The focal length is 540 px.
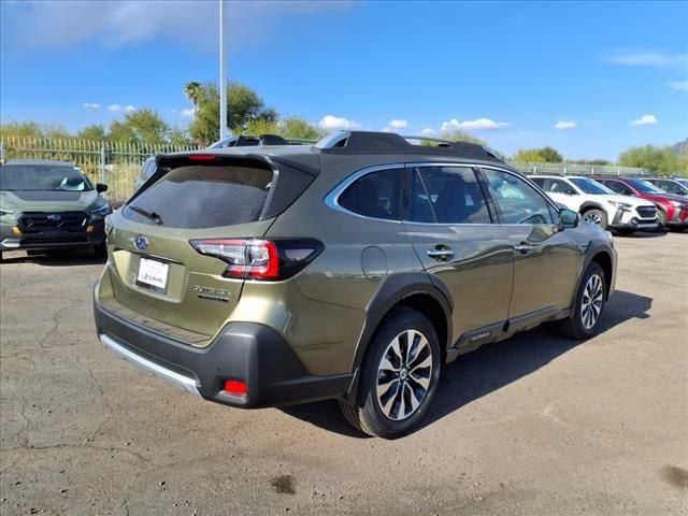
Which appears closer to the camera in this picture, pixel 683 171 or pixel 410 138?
pixel 410 138

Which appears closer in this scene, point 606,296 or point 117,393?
point 117,393

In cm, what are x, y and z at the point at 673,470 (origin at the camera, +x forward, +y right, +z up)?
(317, 192, -124)

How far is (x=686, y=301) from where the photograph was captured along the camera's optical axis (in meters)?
7.26

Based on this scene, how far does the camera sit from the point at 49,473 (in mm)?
2965

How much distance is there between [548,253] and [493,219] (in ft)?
2.68

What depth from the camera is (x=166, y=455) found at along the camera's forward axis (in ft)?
10.4

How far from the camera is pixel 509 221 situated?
4316 mm

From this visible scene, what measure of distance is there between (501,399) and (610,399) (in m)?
0.84

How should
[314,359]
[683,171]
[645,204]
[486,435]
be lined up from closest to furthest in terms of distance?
[314,359] < [486,435] < [645,204] < [683,171]

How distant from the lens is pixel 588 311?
215 inches

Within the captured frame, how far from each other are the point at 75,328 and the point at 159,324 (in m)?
2.82

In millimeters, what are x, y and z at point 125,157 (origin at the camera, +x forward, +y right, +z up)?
(18531, -7448, 3422)

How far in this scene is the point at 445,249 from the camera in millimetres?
3570

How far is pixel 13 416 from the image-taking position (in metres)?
3.59

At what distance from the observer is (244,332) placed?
8.80 feet

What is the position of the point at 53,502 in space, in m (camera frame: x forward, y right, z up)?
(2.71, -1.45, -1.22)

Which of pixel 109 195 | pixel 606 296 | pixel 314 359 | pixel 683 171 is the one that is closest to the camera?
pixel 314 359

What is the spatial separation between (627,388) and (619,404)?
0.36 m

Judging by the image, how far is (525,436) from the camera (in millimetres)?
3490

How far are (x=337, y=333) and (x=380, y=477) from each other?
2.77ft

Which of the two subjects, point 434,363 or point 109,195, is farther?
point 109,195

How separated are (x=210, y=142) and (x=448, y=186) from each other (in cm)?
3360
